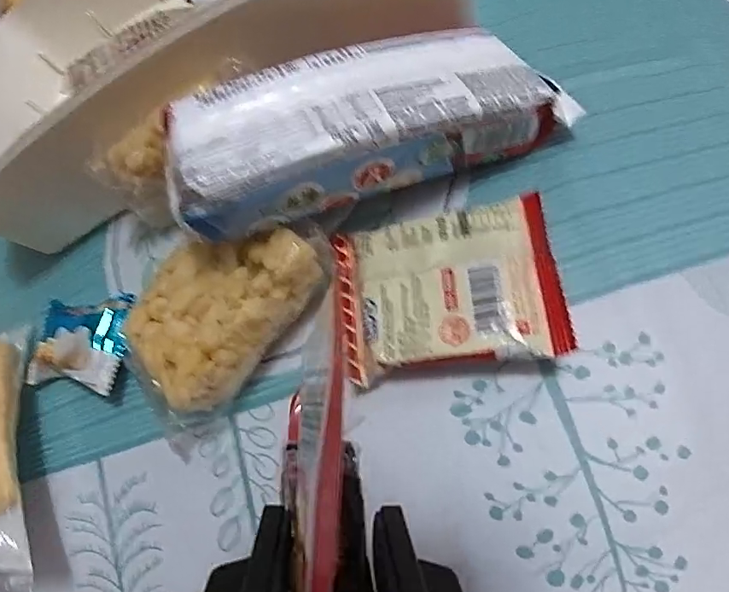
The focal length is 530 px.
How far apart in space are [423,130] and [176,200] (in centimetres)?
9.2

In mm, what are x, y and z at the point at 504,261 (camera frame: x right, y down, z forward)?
(51, -14, 188)

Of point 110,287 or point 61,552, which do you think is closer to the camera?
point 61,552

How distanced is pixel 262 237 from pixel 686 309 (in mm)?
170

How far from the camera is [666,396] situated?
0.170 metres

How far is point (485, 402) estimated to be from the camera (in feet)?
0.617

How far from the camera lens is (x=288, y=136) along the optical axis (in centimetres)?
17.7

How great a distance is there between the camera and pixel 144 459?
220 mm

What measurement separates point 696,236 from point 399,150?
5.06 inches

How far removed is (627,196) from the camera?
0.203 m

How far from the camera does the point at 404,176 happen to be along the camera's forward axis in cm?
20.6

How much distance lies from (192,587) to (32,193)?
8.55 inches

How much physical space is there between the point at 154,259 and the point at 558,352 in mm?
204

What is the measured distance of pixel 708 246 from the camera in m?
0.185

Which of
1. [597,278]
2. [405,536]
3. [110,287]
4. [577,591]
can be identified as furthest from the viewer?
[110,287]

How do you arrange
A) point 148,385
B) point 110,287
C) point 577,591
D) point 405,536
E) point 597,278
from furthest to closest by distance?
1. point 110,287
2. point 148,385
3. point 597,278
4. point 577,591
5. point 405,536

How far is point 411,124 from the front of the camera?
0.181 m

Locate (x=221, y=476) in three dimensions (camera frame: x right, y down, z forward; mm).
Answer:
(-61, 76, 206)

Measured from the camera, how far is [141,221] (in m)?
0.277

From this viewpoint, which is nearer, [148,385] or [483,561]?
[483,561]

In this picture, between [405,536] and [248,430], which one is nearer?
[405,536]

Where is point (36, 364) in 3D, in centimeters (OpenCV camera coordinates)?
(-17.7, 3.1, 24.2)

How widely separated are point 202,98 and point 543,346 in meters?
0.158
